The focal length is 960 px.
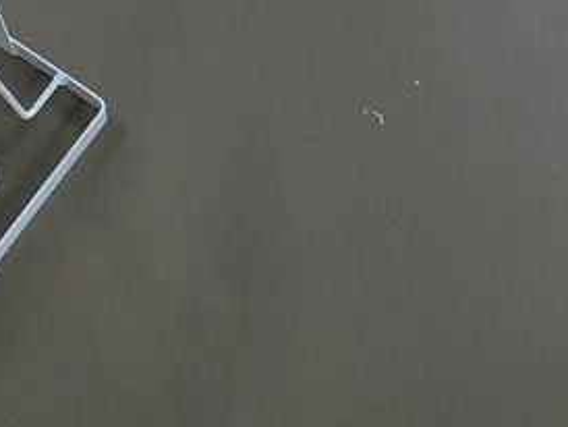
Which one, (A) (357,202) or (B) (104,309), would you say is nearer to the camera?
(B) (104,309)

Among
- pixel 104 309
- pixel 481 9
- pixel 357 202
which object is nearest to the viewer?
pixel 104 309

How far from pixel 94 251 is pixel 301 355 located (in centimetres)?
10.3

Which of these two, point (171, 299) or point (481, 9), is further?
point (481, 9)

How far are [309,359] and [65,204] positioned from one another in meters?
0.130

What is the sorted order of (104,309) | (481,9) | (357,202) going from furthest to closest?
(481,9)
(357,202)
(104,309)

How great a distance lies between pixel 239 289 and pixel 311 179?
62 millimetres

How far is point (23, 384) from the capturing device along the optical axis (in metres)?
0.408

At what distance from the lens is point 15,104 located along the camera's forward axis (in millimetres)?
407

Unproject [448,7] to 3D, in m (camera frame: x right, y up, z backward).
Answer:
(0.079, 0.100, -0.479)

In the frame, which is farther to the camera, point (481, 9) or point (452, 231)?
point (481, 9)

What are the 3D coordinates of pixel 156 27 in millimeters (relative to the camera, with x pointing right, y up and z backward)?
(-61, 88, -458)

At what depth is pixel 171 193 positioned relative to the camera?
438 millimetres

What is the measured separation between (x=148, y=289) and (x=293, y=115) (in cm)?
10.7

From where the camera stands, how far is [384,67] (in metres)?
0.466

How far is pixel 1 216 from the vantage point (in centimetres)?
42.4

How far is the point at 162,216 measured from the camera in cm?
43.4

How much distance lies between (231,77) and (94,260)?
0.355ft

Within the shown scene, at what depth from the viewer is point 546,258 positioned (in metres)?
0.451

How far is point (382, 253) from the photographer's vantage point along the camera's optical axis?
0.442m

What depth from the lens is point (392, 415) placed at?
0.424 meters

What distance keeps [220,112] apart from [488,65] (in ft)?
0.427

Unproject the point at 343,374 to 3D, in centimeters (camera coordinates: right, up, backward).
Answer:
(2.6, -7.0, -42.6)
